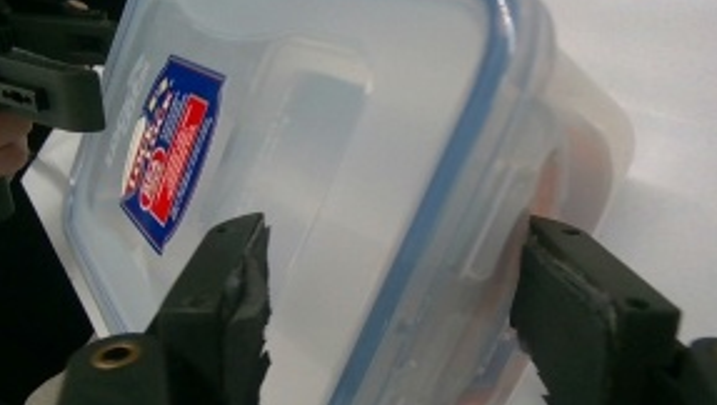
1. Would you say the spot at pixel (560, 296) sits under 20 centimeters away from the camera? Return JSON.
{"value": true}
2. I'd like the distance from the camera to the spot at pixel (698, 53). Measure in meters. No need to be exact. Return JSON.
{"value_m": 0.16}
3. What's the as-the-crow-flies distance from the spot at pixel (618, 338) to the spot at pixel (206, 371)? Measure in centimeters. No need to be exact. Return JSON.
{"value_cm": 5}
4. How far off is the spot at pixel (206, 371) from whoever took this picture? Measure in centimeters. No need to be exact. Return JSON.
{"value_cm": 7}
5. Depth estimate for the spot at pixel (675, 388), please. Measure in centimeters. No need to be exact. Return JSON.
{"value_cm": 7}
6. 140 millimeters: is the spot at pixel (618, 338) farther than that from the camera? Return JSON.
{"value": false}
